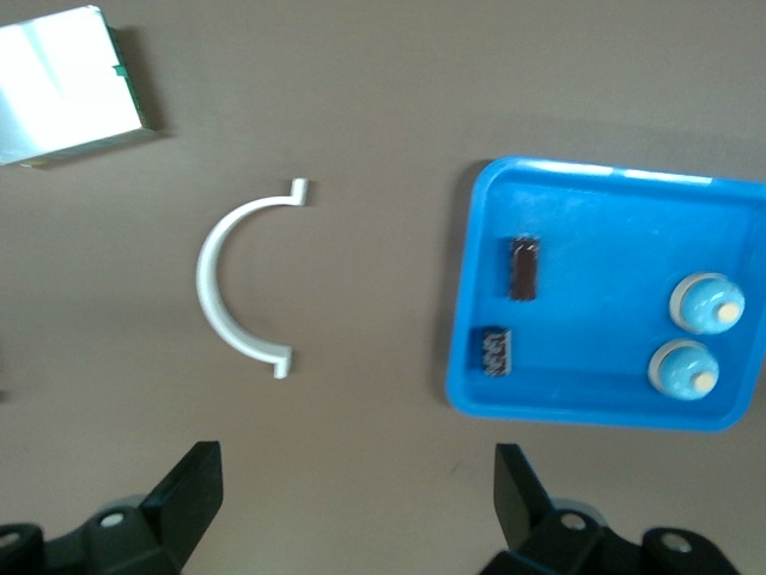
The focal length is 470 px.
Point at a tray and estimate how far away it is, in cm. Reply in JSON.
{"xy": [575, 406], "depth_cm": 49.5}
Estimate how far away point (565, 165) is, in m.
0.42
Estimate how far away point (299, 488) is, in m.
0.53
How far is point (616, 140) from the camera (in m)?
0.46
